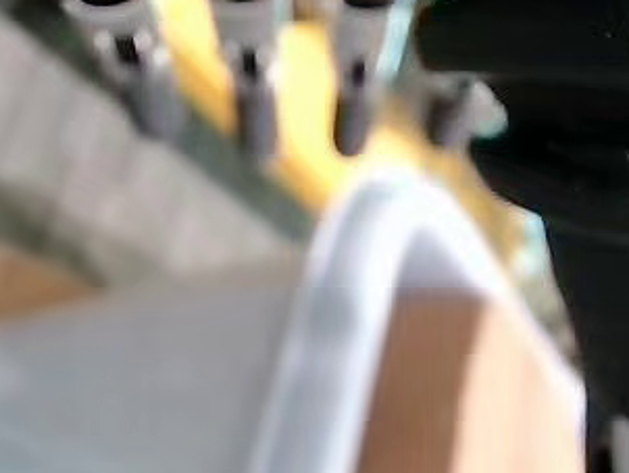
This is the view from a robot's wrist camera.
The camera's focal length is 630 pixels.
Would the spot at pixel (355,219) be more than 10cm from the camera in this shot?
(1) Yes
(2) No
1
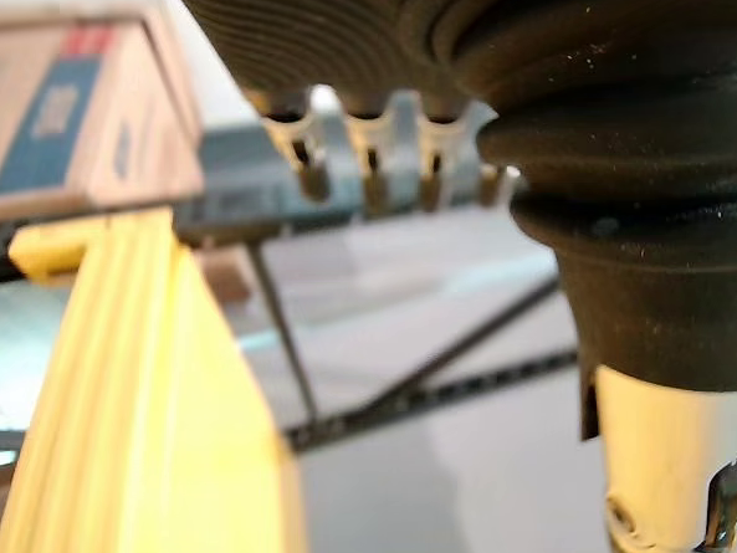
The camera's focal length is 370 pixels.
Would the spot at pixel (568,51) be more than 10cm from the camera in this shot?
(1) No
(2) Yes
1
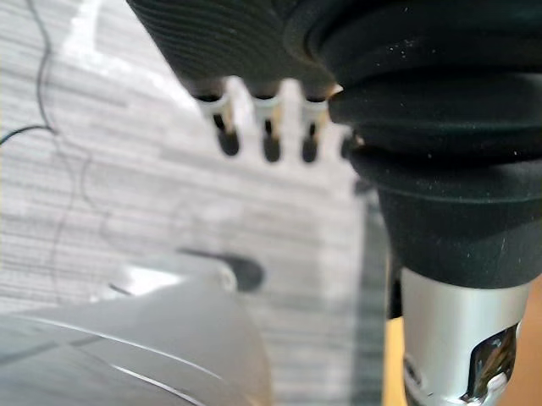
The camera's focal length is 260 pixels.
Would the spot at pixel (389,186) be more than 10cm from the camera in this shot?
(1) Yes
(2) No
2
